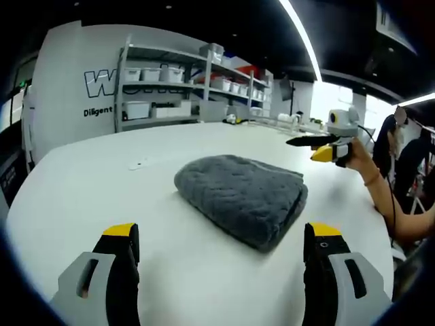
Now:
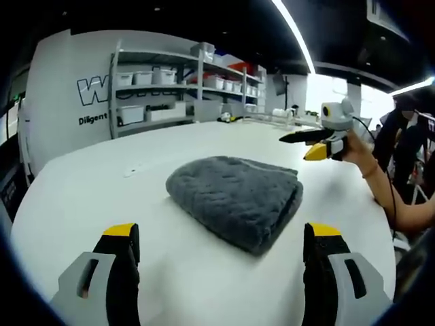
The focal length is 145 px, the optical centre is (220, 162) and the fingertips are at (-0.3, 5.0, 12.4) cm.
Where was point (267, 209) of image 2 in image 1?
[276, 207]
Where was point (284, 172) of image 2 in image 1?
[291, 174]
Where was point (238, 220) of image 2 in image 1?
[249, 216]
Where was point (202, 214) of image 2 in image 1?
[212, 209]
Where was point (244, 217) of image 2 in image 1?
[254, 214]
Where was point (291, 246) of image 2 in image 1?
[297, 245]
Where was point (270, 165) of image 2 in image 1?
[277, 167]
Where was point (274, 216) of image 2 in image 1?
[283, 214]
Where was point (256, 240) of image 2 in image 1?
[266, 236]
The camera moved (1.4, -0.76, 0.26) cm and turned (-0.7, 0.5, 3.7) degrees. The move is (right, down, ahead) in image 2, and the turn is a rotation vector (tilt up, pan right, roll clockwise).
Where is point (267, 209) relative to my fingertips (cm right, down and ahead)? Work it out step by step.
Same point in image 1: (276, 207)
Lens distortion: too large to triangulate
Estimated depth ≈ 16.0 cm
Right of the camera ≈ 5.6 cm
Down from the camera ≈ 5.6 cm
From the fingertips = (right, down, depth) - fingertips = (5.6, 5.6, 16.0) - (-0.3, 5.0, 12.4) = (5.9, 0.6, 3.6) cm
Between the fingers? no
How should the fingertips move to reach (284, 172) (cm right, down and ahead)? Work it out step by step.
Same point in image 1: (291, 174)
Lens distortion: small
Corrected for the turn = (291, 174) rotated by (0.7, -0.5, -3.7) degrees = (290, 168)
Parallax in x = 290 - 284 = 6 px, too small to triangulate
Estimated depth ≈ 23.9 cm
Right of the camera ≈ 11.3 cm
Down from the camera ≈ 1.8 cm
From the fingertips = (right, down, depth) - fingertips = (11.3, 1.8, 23.9) - (-0.3, 5.0, 12.4) = (11.6, -3.2, 11.5) cm
Between the fingers? no
